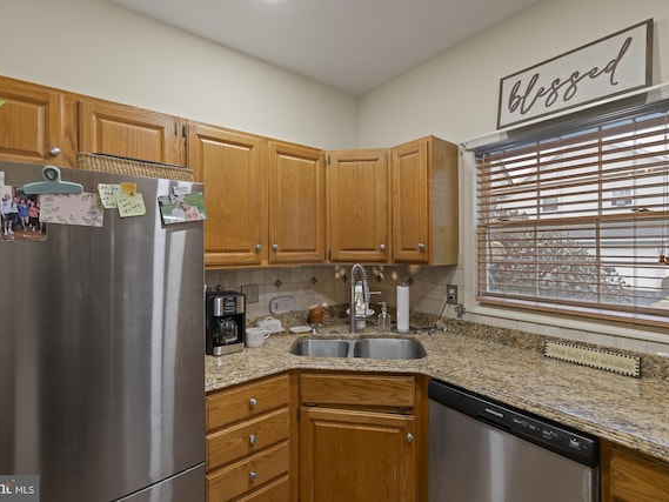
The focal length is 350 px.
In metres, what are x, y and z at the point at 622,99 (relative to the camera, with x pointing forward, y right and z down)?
(1.50, 1.23, -0.65)

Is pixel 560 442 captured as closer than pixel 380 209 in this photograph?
Yes

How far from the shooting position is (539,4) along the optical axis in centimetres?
178

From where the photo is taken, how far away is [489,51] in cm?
200

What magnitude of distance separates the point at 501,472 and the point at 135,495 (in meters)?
1.32

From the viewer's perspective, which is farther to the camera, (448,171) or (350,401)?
(448,171)

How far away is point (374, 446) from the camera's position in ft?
5.52

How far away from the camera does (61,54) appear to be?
1616 mm

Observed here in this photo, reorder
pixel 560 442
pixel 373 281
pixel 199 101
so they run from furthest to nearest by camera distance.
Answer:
pixel 373 281
pixel 199 101
pixel 560 442

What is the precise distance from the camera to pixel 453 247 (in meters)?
2.17

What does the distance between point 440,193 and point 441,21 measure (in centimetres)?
92

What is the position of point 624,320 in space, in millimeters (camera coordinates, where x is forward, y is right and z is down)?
(1521, 1254, 300)

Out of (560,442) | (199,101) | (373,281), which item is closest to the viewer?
(560,442)

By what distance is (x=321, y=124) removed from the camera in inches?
103

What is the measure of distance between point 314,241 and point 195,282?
40.9 inches

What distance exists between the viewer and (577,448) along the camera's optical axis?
44.4 inches

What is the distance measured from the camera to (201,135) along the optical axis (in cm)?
179

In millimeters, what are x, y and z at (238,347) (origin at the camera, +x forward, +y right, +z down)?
(1887, -518, 518)

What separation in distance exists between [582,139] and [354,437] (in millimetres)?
1801

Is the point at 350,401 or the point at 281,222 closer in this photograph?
the point at 350,401

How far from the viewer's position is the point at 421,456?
1.66 m

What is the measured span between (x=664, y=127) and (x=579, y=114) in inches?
12.5

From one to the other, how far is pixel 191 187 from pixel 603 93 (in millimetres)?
1794
